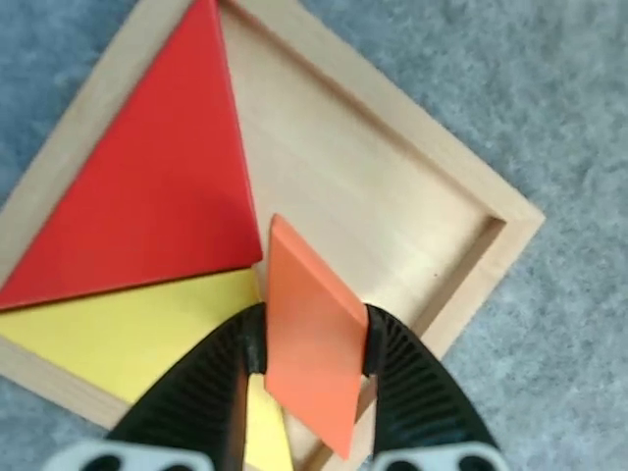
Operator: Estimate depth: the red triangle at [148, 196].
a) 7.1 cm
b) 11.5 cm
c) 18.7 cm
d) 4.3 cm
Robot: b)
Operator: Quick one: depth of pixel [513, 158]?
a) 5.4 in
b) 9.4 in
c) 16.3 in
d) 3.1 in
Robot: a)
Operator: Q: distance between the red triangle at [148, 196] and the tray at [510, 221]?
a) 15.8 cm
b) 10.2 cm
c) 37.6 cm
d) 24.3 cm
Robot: b)
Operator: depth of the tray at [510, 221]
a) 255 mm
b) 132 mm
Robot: b)
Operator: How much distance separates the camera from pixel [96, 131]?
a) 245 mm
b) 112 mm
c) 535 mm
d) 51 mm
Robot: b)
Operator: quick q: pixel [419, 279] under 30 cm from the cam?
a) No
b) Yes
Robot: b)
